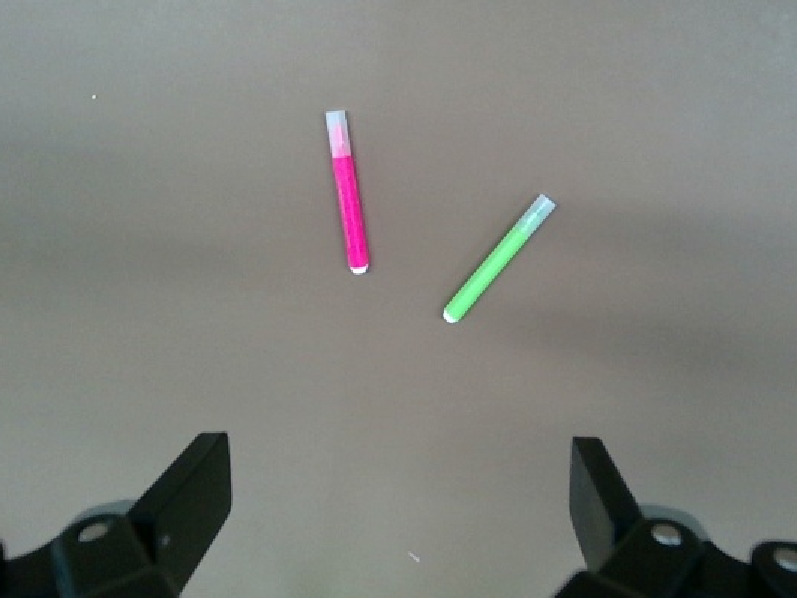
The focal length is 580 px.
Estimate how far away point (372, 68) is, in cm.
44.7
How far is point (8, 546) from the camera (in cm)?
57.6
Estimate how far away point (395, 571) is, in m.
0.578
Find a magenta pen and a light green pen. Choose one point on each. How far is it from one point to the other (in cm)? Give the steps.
Magenta pen: pixel (348, 196), depth ≈ 46.6 cm
Light green pen: pixel (500, 260), depth ≈ 47.5 cm
Difference across the image ≈ 13.3 cm
Depth difference = 47.5 - 46.6 = 0.9 cm
Distance = sqrt(difference across the image^2 + depth difference^2) = sqrt(13.3^2 + 0.9^2) = 13.3 cm
